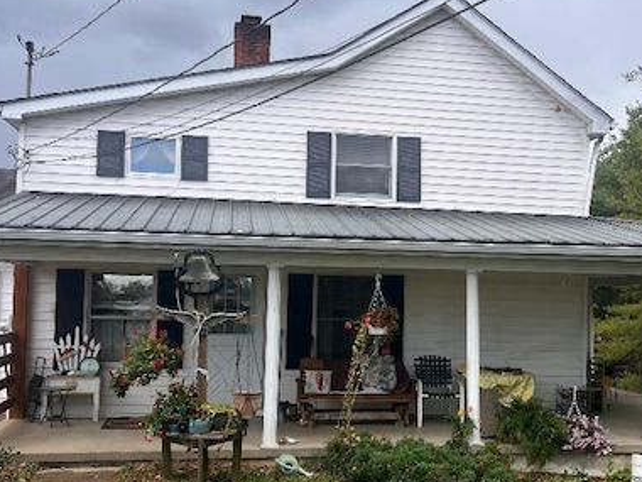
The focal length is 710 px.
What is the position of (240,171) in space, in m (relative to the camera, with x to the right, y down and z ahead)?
(-1.26, -1.10, 11.42)

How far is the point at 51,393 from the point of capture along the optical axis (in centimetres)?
1027

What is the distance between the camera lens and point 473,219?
10942 mm

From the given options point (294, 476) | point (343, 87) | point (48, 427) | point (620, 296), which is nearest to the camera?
point (294, 476)

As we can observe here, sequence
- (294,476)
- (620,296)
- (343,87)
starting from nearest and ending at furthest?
(294,476)
(343,87)
(620,296)

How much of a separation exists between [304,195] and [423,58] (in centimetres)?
309

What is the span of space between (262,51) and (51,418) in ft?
23.8

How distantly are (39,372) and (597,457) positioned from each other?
7789 millimetres

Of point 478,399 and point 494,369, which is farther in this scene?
point 494,369

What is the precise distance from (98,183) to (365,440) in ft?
19.3

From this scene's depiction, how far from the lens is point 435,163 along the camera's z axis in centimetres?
1177

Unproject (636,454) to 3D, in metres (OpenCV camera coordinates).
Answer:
(4.01, 2.71, 8.78)

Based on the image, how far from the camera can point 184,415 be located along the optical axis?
25.4 ft

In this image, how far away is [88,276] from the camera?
1073cm

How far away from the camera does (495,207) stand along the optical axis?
11813mm

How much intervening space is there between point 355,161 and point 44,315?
17.3 feet

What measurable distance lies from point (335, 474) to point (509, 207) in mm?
5741

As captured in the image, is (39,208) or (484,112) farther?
(484,112)

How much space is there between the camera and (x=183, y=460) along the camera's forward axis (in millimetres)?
8518

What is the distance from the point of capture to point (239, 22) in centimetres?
1332

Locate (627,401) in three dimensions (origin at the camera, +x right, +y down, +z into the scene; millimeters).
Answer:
(6226, 3257, 14035)

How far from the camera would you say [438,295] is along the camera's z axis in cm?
1122

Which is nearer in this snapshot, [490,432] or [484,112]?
[490,432]
